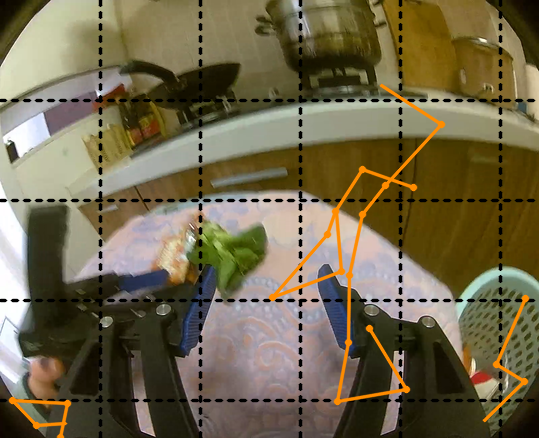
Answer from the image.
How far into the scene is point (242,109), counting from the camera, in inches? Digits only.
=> 16.0
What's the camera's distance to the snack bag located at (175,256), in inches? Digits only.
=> 9.3
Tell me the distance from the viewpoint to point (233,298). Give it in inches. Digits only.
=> 7.2
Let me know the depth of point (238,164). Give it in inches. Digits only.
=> 13.8
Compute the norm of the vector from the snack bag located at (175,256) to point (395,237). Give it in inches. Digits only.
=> 16.5
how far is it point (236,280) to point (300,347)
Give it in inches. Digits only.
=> 3.3
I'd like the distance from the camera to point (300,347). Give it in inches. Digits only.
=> 5.2
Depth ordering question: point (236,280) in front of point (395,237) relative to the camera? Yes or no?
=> Yes.
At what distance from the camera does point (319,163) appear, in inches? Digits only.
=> 12.8
